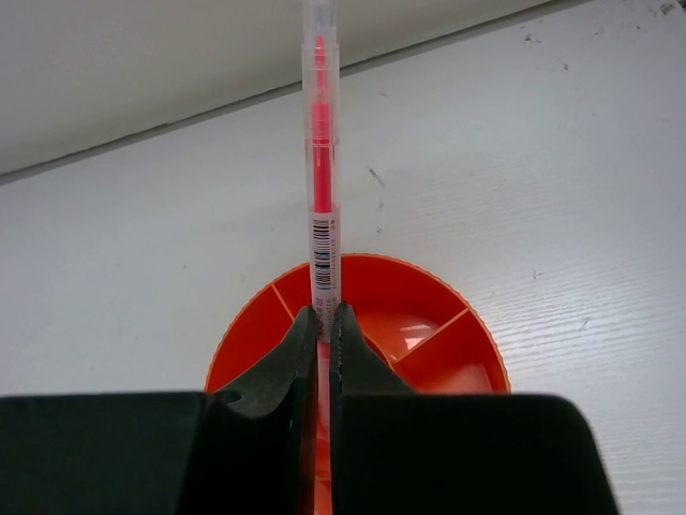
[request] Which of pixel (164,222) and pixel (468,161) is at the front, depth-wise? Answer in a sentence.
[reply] That's pixel (468,161).
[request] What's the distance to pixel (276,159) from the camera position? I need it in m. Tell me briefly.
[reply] Estimated at 0.391 m.
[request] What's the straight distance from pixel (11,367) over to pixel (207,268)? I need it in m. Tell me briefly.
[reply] Straight line: 0.211 m.
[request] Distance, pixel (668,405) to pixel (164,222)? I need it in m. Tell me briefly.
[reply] Looks like 0.407 m.
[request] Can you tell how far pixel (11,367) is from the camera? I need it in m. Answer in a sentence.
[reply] Its depth is about 0.386 m.
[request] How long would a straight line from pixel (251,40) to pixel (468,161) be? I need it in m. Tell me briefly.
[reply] Straight line: 0.232 m.
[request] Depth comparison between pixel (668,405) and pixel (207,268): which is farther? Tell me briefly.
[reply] Probably pixel (207,268).
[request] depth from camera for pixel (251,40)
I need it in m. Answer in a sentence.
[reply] Pixel (251,40) sits about 0.391 m away.
